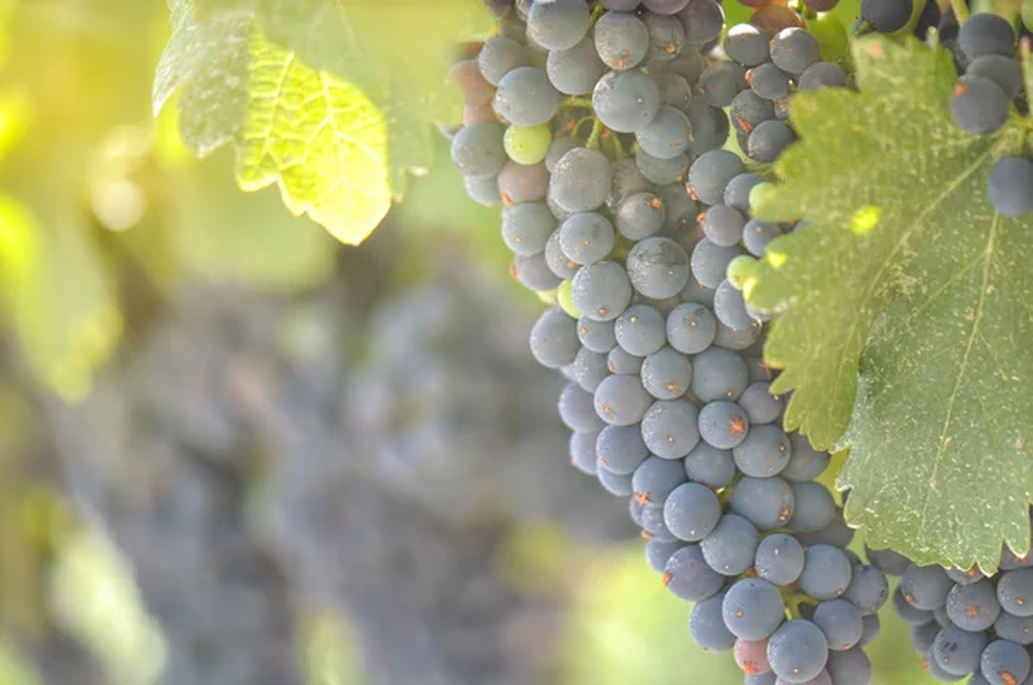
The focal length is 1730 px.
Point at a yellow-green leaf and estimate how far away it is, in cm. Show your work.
Position in the image: (314, 143)
Edges: (252, 40), (372, 229)
Apparent span = sqrt((372 - 252)**2 + (229 - 40)**2) = 224 px
True span ~ 5.0 cm
Distance = focal length * true span / apparent span = 1730 * 5.0 / 224 = 38.6 cm
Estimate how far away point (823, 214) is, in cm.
32.0
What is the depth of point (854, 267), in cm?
32.5
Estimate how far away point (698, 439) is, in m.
0.350
